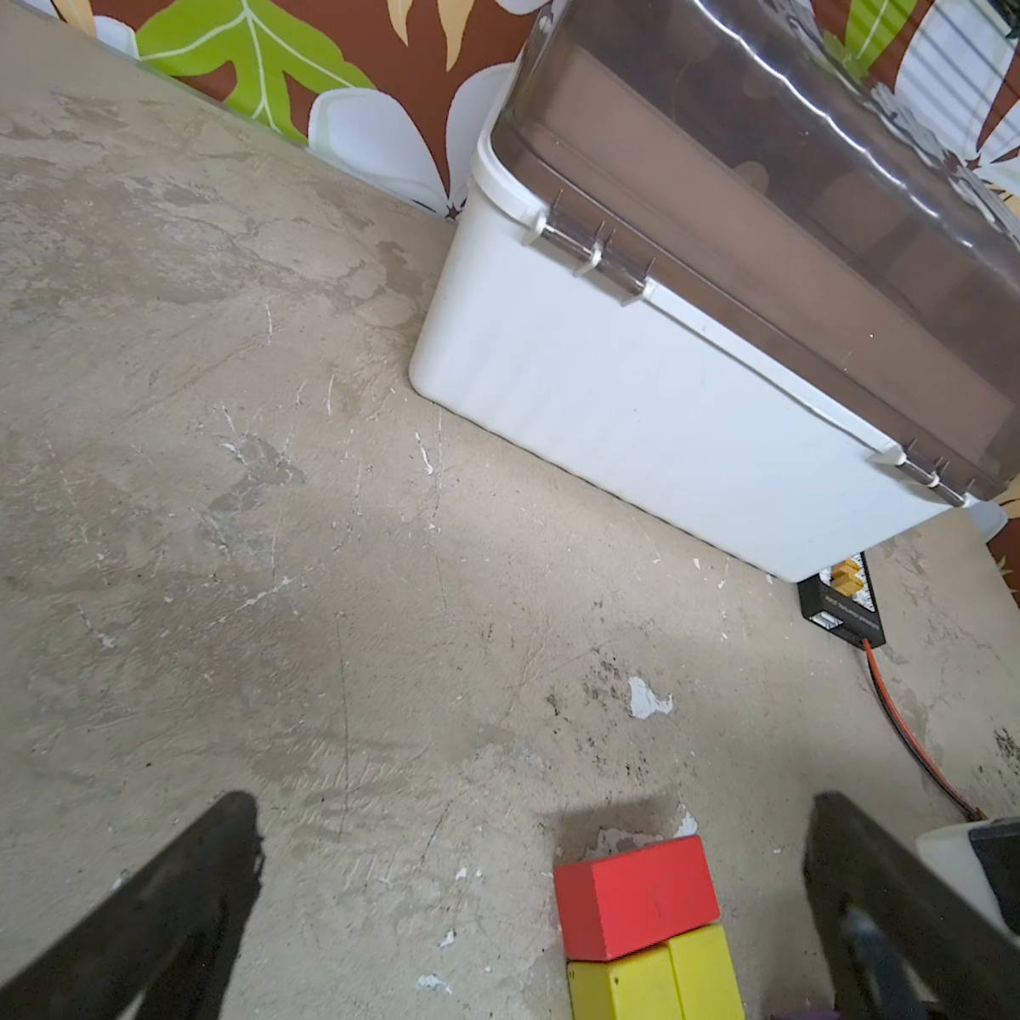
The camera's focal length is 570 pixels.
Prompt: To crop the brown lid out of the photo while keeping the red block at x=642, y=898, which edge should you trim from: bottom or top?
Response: Top.

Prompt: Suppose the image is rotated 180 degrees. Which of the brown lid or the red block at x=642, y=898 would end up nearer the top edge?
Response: The red block.

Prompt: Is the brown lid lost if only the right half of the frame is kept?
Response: No.

